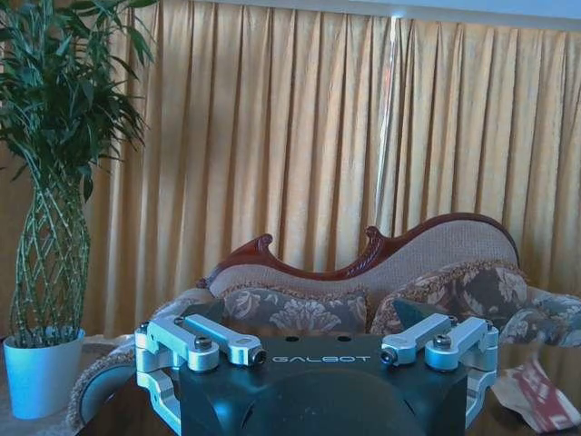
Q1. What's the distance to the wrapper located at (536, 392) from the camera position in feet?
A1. Approximately 1.5 ft.

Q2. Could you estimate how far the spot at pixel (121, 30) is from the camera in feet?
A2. Roughly 7.4 ft.

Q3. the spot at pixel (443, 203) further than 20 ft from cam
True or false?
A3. false

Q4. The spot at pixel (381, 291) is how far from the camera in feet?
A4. It's roughly 5.9 ft from the lens.

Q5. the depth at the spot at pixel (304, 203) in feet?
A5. Close to 7.9 ft.

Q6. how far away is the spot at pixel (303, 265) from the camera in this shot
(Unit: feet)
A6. About 7.9 ft.

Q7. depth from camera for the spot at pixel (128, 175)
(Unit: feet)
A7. Roughly 7.8 ft from the viewpoint.

